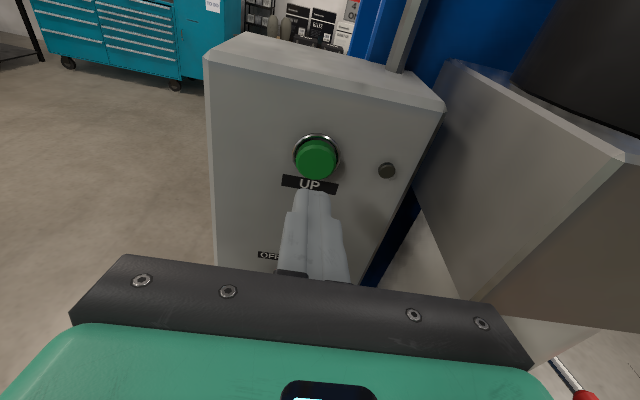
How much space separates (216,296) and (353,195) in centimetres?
18.9

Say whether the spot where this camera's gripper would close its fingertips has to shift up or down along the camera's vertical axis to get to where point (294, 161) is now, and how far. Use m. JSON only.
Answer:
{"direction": "up", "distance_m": 0.034}

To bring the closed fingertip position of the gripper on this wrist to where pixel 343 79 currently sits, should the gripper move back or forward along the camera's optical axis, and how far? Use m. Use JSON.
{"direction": "forward", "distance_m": 0.024}

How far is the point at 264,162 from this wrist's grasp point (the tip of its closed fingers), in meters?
0.080

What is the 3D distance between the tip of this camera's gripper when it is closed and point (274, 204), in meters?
0.095

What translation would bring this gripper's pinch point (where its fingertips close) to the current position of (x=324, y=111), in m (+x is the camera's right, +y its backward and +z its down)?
(0.009, -0.032, -0.068)

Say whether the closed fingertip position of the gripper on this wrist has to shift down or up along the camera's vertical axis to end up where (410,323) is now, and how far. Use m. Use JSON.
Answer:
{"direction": "down", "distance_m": 0.030}

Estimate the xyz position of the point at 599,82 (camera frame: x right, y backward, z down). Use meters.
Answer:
(0.146, -0.140, -0.061)

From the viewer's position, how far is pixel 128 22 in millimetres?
3038

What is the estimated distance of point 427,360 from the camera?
6.3 cm

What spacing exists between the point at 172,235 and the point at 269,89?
1.857m

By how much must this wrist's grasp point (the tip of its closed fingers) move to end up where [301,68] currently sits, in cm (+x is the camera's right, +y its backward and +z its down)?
(-0.7, -2.3, -9.5)

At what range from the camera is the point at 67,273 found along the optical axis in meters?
1.431

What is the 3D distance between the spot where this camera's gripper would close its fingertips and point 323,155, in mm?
53

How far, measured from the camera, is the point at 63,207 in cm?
175.6

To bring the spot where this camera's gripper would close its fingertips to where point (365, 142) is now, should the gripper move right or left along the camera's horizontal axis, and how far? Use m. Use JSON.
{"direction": "right", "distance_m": 0.042}

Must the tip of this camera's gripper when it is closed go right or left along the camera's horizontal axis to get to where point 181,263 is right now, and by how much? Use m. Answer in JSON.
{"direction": "left", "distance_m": 0.032}

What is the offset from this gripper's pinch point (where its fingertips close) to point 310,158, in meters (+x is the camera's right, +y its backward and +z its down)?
(-0.001, -0.040, -0.034)

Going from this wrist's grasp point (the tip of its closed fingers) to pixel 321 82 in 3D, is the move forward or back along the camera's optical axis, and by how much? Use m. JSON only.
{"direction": "forward", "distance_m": 0.021}

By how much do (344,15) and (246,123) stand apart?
14.463 ft
